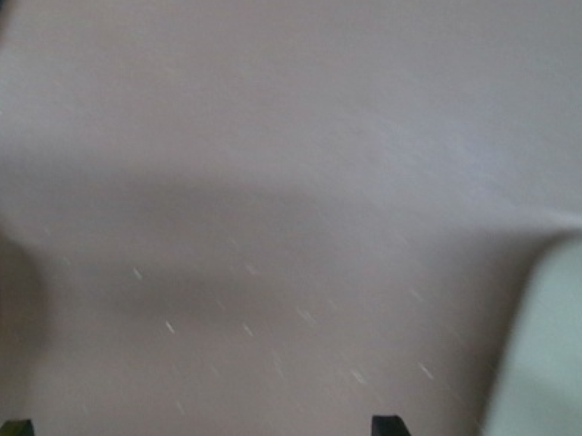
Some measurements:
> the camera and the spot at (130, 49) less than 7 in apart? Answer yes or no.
no
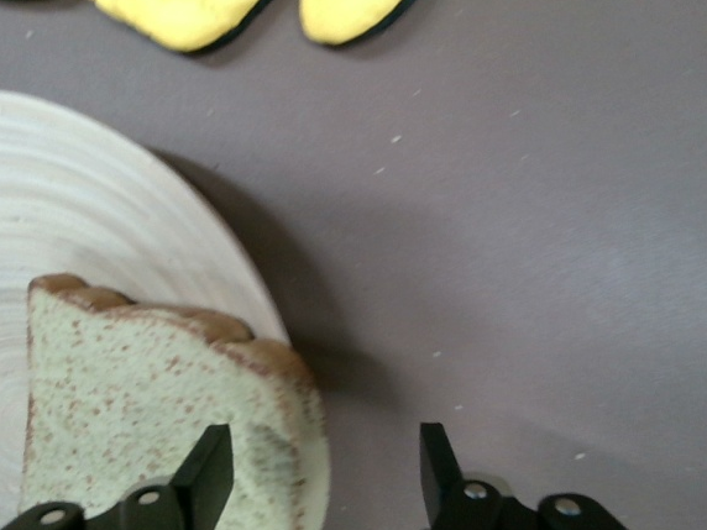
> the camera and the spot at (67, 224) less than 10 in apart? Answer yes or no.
yes
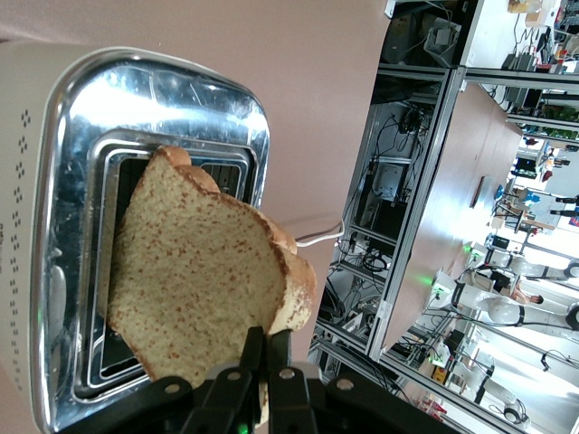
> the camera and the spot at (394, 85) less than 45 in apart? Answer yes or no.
no
